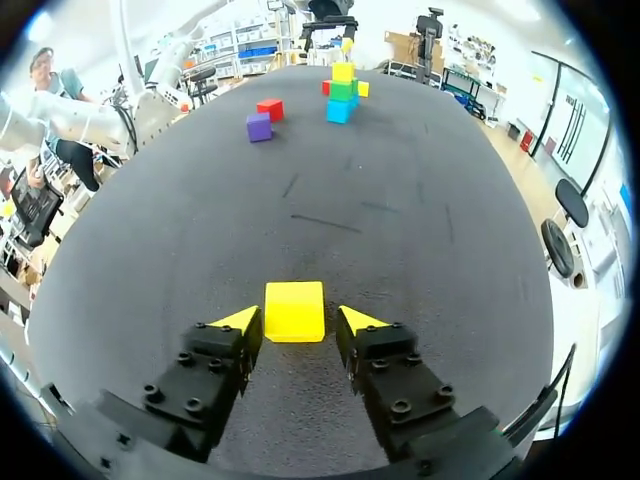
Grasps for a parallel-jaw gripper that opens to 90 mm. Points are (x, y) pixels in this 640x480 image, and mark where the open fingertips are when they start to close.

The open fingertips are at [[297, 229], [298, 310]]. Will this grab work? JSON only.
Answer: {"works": false, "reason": "finger_hits_object"}

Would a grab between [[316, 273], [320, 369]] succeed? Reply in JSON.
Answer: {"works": true}

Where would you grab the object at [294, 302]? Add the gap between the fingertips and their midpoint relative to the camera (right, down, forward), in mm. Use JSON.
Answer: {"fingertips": [[255, 318], [338, 318]], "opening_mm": 50, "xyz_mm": [-6, 52, 119]}

